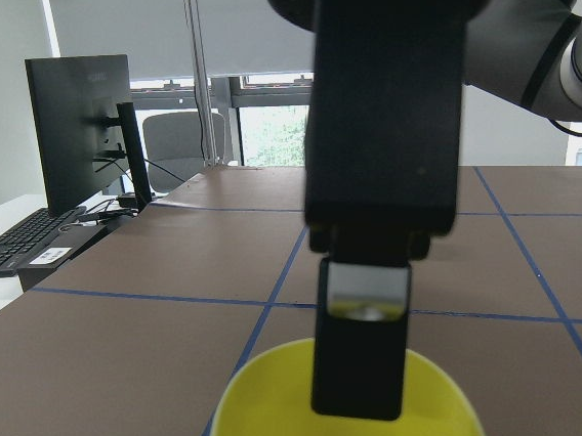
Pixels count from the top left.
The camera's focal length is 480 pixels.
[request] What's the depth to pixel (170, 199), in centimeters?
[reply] That's 116.6 cm.
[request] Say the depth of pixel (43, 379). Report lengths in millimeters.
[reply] I'd estimate 555 mm.
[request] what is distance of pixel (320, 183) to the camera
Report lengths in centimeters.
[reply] Somewhere near 9.3 cm.
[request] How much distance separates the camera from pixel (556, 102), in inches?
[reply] Maybe 16.1 in.
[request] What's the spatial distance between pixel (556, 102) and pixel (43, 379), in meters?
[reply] It comes to 0.610 m.
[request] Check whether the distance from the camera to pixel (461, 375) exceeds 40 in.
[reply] No.
